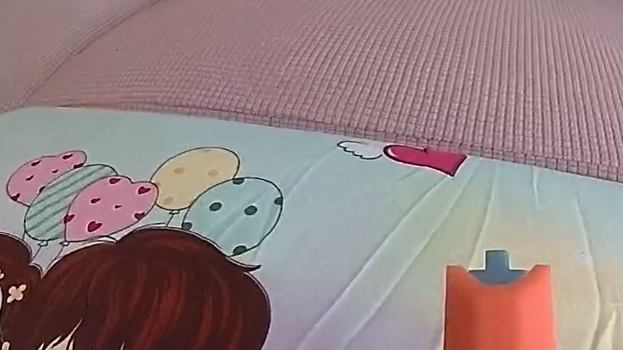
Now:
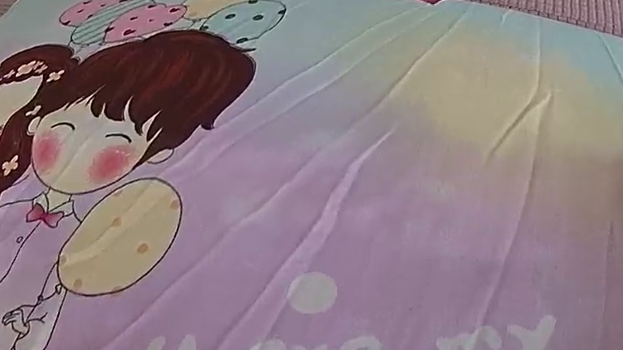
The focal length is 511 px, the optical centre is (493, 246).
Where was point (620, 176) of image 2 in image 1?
out of view
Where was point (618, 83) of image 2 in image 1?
out of view
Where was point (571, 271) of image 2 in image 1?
out of view
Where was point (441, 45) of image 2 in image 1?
[481, 247]
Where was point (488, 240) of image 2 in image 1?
out of view
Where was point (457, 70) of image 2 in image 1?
hidden
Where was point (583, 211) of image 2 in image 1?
out of view
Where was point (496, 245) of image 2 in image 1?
out of view
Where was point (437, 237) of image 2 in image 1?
out of view
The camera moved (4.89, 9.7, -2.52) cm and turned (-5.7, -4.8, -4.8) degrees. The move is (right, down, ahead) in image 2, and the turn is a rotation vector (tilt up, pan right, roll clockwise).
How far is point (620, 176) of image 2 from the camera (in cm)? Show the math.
In image 1: out of view, so can't triangulate
Depth by eye ≈ 24.5 cm
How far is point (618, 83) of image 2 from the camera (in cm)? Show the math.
In image 1: out of view, so can't triangulate
Depth by eye ≈ 29.4 cm
